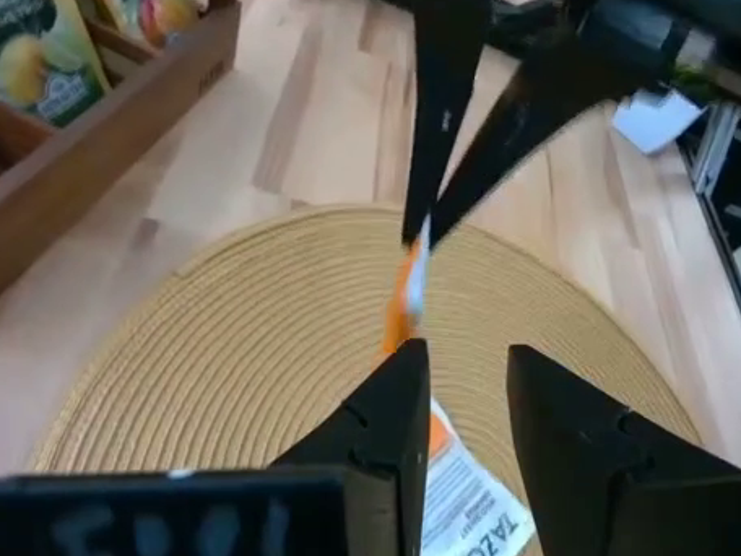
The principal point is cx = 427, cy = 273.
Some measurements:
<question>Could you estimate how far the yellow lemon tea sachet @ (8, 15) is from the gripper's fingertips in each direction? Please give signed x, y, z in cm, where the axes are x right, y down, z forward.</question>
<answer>(-19.6, -13.4, 12.2)</answer>
